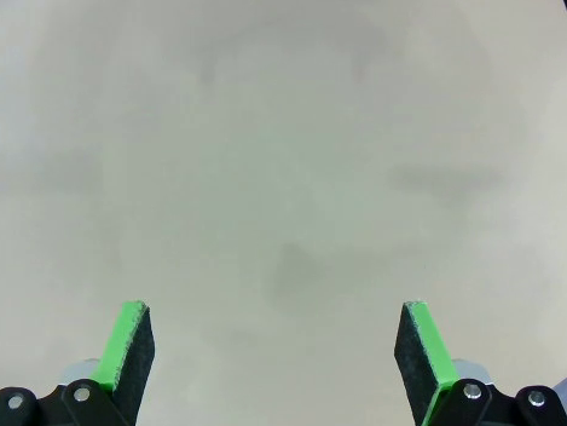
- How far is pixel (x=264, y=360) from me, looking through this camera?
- Pixel (x=264, y=360) sits about 11.9 in away.
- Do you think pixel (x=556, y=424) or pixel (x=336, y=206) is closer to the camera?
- Should be pixel (x=556, y=424).
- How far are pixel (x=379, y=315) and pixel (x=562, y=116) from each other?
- Straight line: 8.9 in.
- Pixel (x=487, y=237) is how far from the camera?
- Estimated at 12.3 in.
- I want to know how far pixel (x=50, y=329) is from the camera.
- I'd say 10.9 in.
